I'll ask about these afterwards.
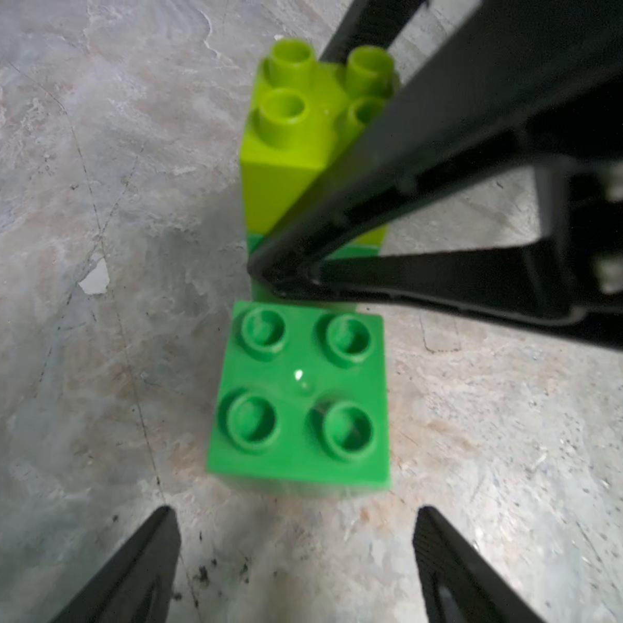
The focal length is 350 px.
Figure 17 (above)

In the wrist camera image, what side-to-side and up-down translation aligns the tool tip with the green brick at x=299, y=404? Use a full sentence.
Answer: Lining up the fingers on the green brick at x=299, y=404 means moving them 0 millimeters right and 49 millimeters up.
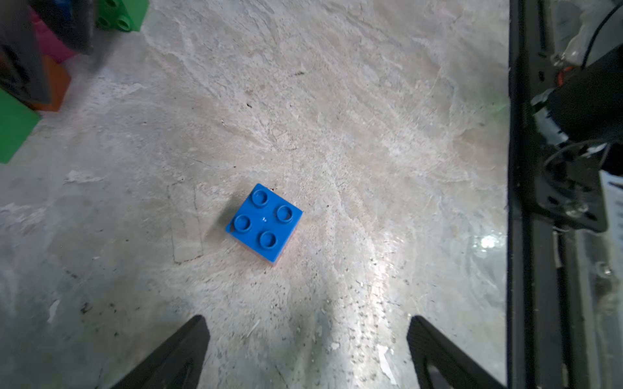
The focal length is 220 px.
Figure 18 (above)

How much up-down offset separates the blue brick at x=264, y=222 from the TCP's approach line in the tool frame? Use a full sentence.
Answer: Seen from the wrist camera, the blue brick at x=264, y=222 sits off the gripper axis vertically, at 21 millimeters up.
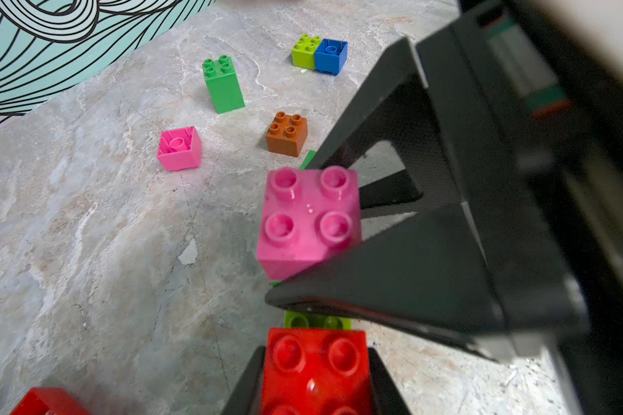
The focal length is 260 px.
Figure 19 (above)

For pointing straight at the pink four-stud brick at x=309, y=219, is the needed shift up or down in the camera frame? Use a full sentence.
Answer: To point straight at the pink four-stud brick at x=309, y=219, the robot's hand shifts in its camera picture up.
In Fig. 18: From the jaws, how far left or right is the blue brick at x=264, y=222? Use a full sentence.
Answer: The arm's lateral step to align the jaws with the blue brick at x=264, y=222 is 24 millimeters left.
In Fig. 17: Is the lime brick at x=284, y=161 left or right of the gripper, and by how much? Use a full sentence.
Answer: The TCP must translate sideways to align with the lime brick at x=284, y=161, by 2 millimeters left.
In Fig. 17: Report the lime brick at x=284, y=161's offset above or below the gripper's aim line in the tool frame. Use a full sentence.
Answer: For the arm to point straight at the lime brick at x=284, y=161, its up/down shift in the gripper's own frame is 83 millimeters up.
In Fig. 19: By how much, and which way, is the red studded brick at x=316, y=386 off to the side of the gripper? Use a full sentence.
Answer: Centering the tool tip on the red studded brick at x=316, y=386 calls for a sideways translation of 1 millimeter right.
